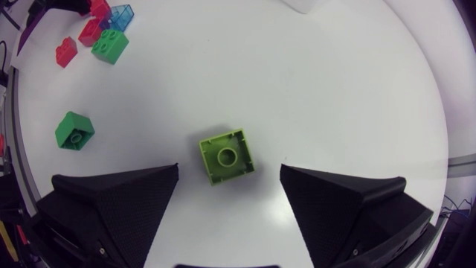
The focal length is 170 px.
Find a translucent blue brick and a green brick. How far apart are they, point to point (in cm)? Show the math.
Translucent blue brick: pixel (117, 19), depth ~ 12.9 cm
Green brick: pixel (224, 148), depth ~ 11.8 cm
Gap in the image plane ~ 18.0 cm
Depth gap = 12.9 - 11.8 = 1.1 cm
Distance = sqrt(gap in the image plane**2 + depth gap**2) = sqrt(18.0**2 + 1.1**2) = 18.0 cm
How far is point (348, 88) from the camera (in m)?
0.153
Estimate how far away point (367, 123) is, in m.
0.148
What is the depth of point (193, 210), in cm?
12.2
